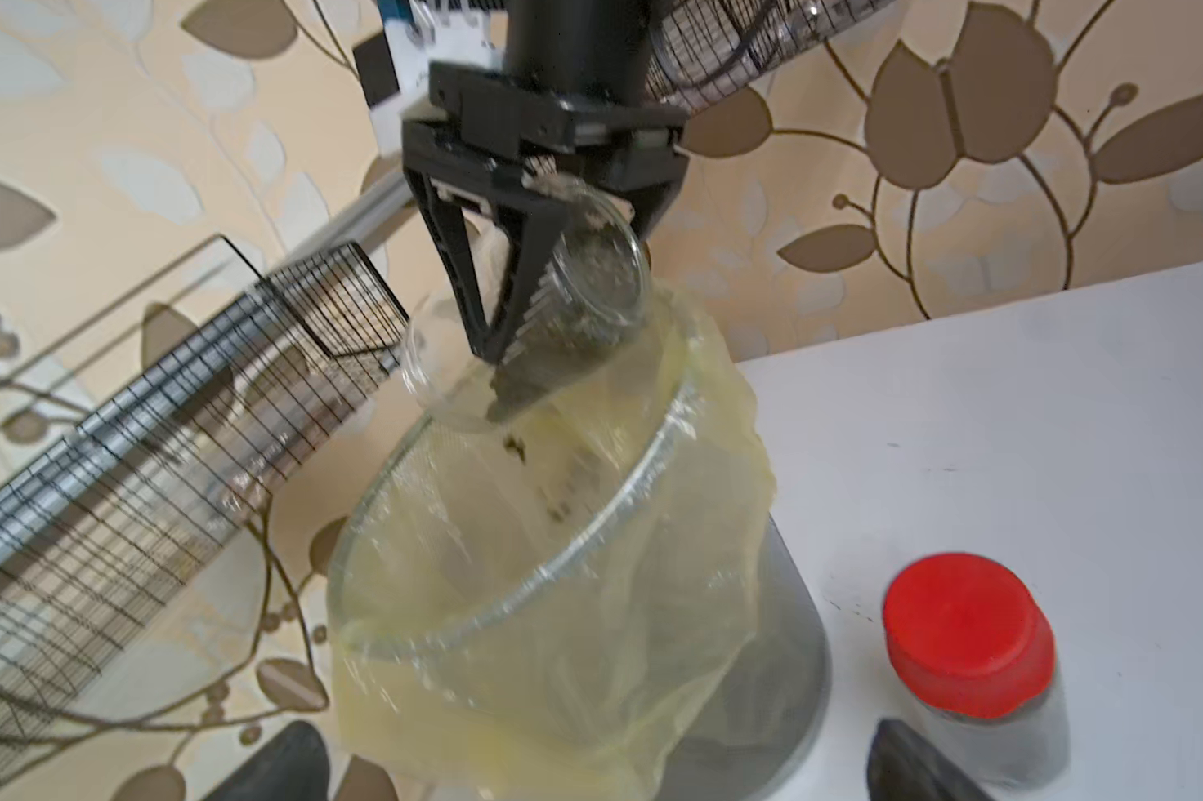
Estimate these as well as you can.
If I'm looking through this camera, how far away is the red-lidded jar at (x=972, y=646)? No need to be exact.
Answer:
roughly 25 centimeters
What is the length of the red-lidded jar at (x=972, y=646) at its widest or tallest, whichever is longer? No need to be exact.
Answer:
roughly 12 centimeters
